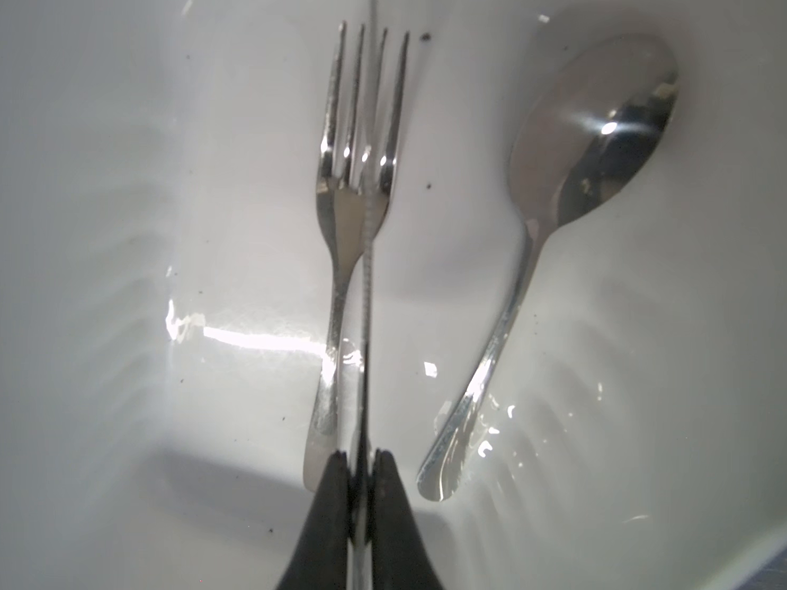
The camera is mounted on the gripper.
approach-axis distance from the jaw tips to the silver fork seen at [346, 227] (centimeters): 4
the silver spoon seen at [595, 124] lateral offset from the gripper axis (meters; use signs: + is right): 0.06
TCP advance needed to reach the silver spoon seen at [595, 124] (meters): 0.03
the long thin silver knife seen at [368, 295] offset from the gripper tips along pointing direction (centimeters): 4
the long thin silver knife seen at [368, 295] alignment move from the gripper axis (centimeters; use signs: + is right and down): [1, -3]
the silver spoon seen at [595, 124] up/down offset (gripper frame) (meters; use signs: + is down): -0.08
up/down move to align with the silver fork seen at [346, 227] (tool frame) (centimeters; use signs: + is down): -5
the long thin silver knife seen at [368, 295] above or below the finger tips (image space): above
